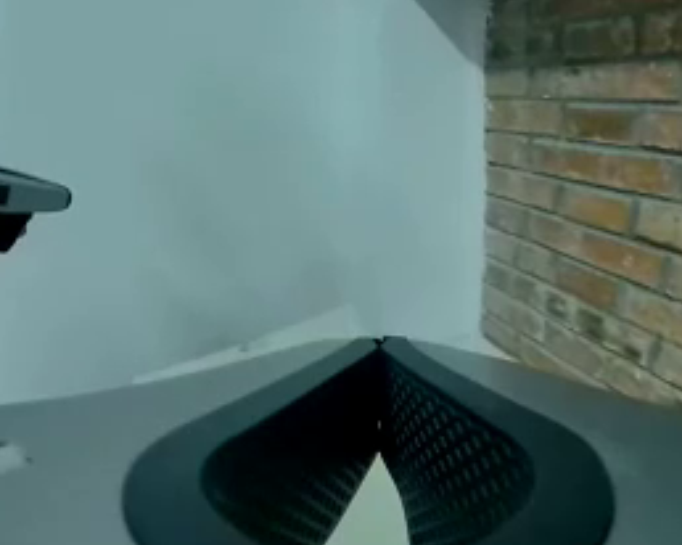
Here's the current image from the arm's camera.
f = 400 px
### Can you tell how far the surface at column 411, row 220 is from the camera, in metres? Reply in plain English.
Measured from the camera, the surface at column 411, row 220 is 0.683 m away.

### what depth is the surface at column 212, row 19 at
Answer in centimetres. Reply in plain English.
The surface at column 212, row 19 sits 58.1 cm from the camera.

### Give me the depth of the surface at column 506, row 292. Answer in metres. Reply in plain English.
The depth of the surface at column 506, row 292 is 0.705 m.

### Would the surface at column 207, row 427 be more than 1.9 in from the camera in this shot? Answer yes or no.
Yes.

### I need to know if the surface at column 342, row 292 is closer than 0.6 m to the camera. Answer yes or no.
No.

